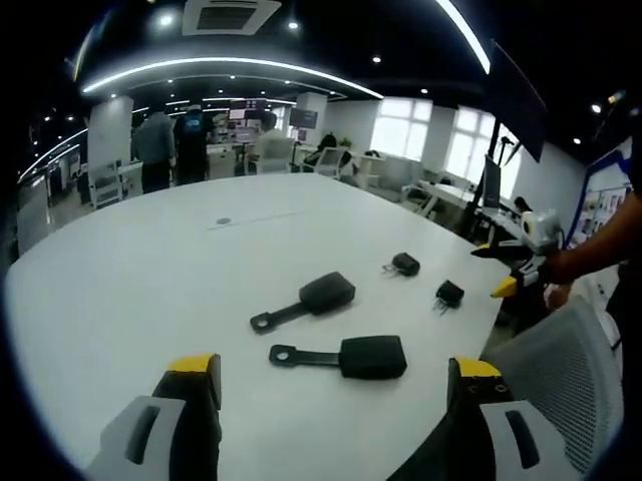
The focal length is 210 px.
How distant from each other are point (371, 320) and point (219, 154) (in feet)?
9.183

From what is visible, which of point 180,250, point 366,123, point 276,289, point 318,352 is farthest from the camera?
point 366,123

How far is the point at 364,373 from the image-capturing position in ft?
0.686

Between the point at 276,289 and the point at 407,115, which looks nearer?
the point at 276,289

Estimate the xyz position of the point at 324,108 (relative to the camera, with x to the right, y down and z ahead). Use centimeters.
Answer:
(-20.9, -444.7, 527.3)

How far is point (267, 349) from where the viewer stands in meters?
0.233

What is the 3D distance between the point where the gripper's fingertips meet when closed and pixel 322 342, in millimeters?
152

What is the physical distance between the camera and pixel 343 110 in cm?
528.8

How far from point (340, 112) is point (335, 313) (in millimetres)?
6746

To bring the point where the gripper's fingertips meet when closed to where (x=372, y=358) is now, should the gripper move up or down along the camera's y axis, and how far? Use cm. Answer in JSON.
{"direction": "down", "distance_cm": 5.5}

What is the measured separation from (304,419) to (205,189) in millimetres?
877

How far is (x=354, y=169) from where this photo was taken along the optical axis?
3532mm

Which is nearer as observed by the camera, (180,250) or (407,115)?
(180,250)

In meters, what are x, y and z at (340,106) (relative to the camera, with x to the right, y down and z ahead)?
(0.278, -4.570, 5.313)

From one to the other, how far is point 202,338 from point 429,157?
514.3 centimetres

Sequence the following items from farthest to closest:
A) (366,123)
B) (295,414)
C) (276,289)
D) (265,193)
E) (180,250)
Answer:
(366,123) → (265,193) → (180,250) → (276,289) → (295,414)

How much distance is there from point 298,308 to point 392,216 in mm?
559

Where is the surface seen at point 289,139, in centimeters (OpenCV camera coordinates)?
(-57.9, -160.8, 257.2)

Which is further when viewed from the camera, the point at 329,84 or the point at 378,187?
the point at 329,84

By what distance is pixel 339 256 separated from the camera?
1.465 ft

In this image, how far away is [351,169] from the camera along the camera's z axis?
3433mm

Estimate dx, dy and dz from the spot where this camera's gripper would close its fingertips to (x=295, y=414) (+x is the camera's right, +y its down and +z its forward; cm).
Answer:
(-4.0, 10.2, 5.4)

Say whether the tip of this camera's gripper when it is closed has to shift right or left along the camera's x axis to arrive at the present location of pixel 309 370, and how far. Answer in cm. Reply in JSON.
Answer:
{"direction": "left", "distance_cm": 2.9}

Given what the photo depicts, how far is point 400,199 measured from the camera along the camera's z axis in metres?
2.567

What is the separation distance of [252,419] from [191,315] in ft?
0.564

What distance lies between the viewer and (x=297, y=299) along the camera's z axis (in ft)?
1.043

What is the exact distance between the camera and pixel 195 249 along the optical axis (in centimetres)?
38.3
